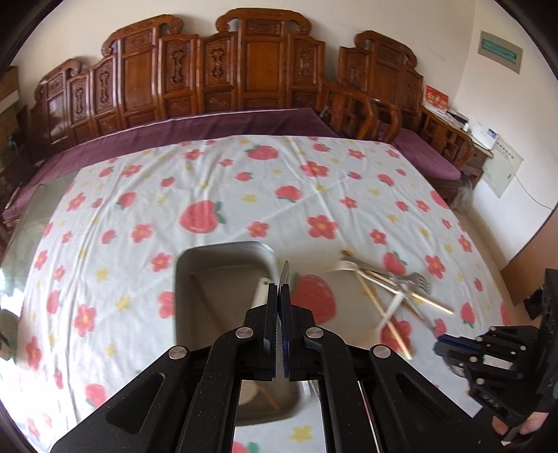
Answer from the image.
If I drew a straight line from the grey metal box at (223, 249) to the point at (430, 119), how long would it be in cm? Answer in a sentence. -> My estimate is 160.8 cm.
